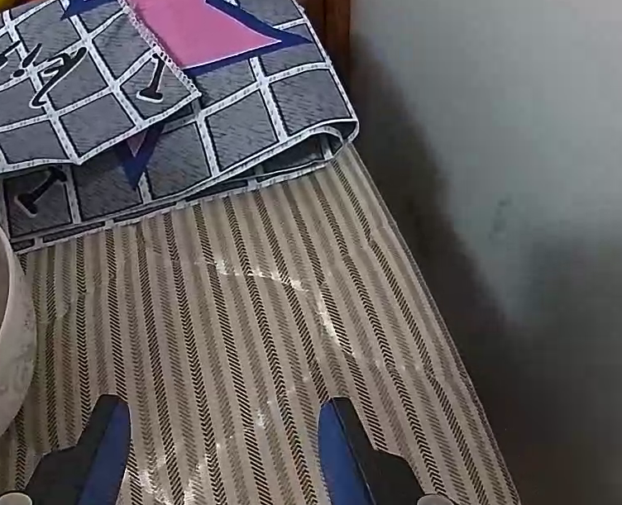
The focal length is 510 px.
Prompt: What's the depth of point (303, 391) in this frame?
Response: 20.0 centimetres

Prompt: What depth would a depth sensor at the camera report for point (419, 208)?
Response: 49.1 centimetres

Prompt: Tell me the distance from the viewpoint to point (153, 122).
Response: 25.0 centimetres

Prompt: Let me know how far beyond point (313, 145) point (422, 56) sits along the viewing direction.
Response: 14.4 centimetres

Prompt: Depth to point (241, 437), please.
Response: 18.7 centimetres

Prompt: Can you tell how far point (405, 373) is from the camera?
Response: 20.8 centimetres

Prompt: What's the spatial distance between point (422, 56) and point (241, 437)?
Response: 34.9 centimetres

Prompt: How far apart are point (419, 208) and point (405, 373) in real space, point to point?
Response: 30.5 centimetres

